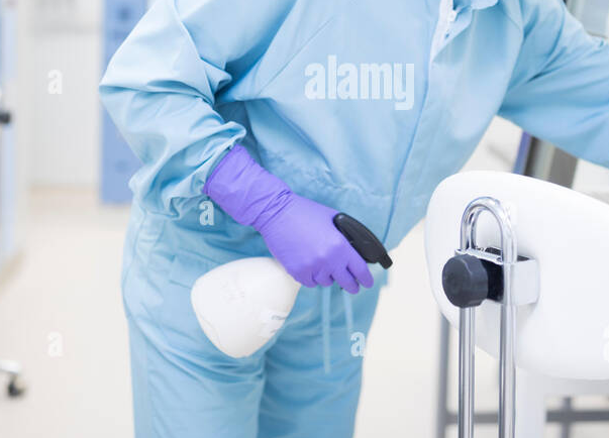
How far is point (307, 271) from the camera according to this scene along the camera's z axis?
1427 mm

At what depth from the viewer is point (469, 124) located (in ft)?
5.23

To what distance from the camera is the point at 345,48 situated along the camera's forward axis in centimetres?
151

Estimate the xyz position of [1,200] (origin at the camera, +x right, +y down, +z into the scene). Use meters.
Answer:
(-1.17, -0.08, 4.24)

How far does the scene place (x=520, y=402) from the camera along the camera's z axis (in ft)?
7.38

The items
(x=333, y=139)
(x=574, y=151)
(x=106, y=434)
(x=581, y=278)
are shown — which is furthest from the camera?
(x=106, y=434)

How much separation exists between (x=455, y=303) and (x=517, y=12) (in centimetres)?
68

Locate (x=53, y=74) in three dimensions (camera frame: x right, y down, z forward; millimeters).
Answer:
(-1335, -772, 5743)

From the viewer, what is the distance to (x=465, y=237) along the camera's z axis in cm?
115

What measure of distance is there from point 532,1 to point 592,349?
741 millimetres

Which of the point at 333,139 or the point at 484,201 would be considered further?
the point at 333,139

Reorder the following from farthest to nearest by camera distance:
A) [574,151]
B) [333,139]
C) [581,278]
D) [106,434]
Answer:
[106,434], [574,151], [333,139], [581,278]

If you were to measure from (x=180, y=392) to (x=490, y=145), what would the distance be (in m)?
1.63

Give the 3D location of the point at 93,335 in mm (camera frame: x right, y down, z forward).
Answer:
(-723, 397, 3785)

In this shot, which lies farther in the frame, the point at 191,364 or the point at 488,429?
the point at 488,429

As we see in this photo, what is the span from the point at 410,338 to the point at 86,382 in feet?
3.80

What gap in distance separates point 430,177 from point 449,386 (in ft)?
4.85

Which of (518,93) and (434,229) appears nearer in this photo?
(434,229)

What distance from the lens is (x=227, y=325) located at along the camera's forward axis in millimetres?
1456

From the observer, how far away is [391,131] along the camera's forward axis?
1533mm

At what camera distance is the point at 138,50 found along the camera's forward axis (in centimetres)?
148

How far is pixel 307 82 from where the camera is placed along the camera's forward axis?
1506 millimetres

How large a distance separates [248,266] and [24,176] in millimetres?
3232
